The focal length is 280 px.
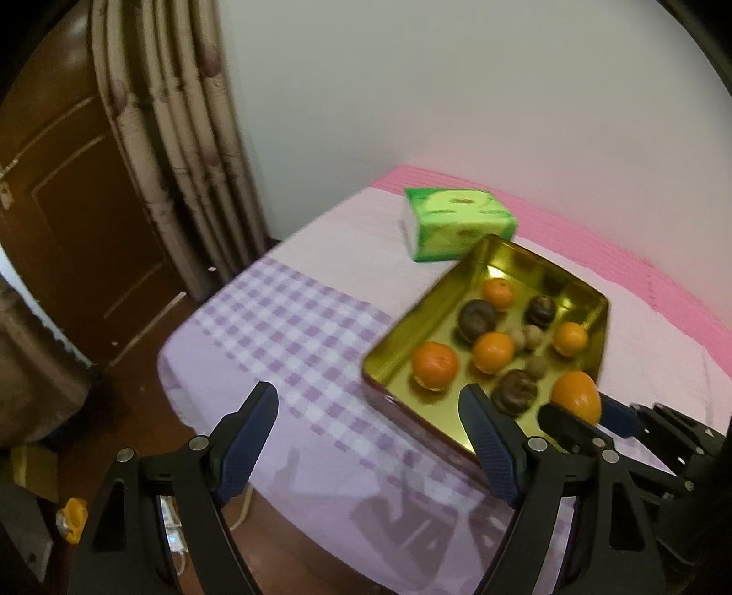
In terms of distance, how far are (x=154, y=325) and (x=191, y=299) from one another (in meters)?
0.243

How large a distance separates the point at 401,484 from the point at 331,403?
0.091 metres

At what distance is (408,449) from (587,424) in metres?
0.140

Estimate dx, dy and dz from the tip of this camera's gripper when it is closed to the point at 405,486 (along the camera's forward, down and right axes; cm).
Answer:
(5.5, 10.0, 2.8)

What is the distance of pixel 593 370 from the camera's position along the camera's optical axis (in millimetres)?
196

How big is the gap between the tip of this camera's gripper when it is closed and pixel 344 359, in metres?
0.136

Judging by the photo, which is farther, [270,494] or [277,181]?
[277,181]

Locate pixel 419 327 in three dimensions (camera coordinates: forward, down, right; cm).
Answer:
(27.1, 1.7, 4.9)

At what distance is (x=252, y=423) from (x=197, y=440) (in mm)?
21

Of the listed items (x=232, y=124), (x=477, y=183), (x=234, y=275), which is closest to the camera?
(x=477, y=183)

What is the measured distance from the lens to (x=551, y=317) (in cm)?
26.0

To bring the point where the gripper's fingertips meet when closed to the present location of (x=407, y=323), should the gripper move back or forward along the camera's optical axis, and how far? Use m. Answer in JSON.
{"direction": "forward", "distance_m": 0.112}

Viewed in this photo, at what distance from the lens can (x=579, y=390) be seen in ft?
0.411

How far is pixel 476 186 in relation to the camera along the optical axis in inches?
19.77

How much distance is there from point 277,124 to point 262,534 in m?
1.166

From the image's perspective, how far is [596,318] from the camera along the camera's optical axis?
0.817ft

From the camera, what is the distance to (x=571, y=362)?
0.240 metres

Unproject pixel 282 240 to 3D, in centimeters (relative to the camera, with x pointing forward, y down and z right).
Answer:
(113.6, -29.5, -36.9)

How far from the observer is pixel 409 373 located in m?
0.251

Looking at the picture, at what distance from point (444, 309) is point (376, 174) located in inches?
19.38

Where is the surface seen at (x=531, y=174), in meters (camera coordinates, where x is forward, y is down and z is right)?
(0.424, -0.255, 0.306)

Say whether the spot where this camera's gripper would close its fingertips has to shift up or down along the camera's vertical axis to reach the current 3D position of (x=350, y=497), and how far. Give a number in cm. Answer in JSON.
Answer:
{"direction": "down", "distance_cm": 10.8}

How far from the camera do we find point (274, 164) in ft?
2.738

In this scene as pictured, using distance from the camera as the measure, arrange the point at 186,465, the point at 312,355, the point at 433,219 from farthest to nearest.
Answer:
the point at 433,219 > the point at 312,355 > the point at 186,465

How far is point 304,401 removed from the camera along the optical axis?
0.779 feet

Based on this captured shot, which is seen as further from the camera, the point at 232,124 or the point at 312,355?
the point at 232,124

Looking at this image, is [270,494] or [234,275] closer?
[270,494]
